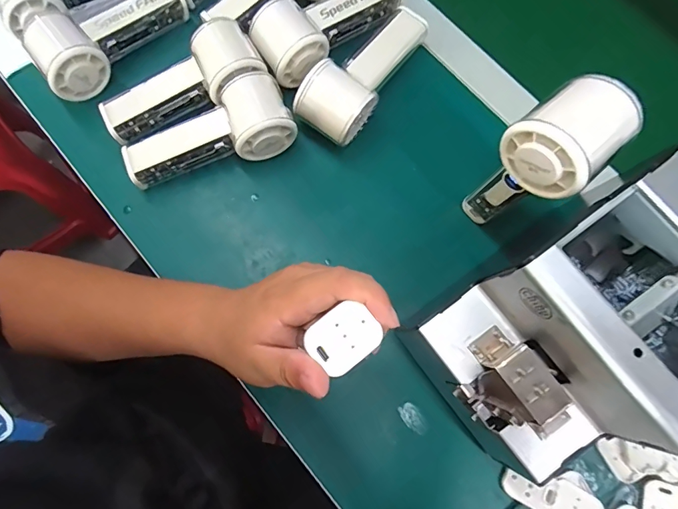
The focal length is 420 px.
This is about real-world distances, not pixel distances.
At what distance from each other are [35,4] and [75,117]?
0.101 m

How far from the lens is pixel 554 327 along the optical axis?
0.999 ft

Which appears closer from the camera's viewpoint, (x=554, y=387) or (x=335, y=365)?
(x=335, y=365)

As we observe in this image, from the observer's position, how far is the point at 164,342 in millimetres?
285

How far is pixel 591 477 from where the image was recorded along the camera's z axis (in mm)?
364

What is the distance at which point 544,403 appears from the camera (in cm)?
27.3

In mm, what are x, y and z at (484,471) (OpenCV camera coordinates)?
(116, 176, 356)

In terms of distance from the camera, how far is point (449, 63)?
0.447 meters

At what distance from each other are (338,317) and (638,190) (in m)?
0.190

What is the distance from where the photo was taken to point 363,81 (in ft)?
1.289

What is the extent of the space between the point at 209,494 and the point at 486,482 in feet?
0.726

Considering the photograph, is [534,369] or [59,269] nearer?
[534,369]

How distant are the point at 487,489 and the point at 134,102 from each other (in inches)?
17.68

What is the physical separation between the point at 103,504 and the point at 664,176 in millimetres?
370

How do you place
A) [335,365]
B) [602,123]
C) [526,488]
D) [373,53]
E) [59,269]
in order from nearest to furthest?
[335,365] < [602,123] < [59,269] < [526,488] < [373,53]

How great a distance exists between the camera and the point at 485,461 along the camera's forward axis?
0.357 metres

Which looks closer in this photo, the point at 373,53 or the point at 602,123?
the point at 602,123

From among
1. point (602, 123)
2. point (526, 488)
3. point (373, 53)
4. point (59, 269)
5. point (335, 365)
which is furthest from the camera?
point (373, 53)

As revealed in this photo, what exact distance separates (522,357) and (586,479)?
16.7cm

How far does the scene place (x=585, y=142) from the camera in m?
0.271

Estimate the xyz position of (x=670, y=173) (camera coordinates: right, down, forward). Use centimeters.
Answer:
(18.9, -4.7, 26.4)

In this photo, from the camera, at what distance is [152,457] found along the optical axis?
0.281 metres

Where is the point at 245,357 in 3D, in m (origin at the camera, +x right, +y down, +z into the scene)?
(-0.056, 0.060, 0.241)
